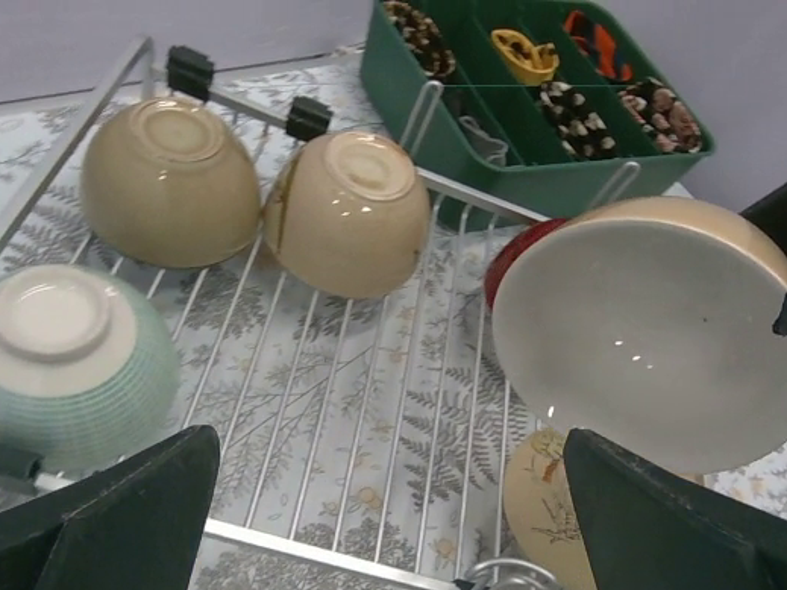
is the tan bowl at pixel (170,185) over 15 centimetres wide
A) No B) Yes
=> A)
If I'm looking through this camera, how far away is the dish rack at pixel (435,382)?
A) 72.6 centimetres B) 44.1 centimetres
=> B)
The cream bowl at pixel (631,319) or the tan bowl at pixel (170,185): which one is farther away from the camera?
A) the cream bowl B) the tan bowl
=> B)
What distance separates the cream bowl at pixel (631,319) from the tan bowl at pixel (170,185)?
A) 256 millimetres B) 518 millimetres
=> A)
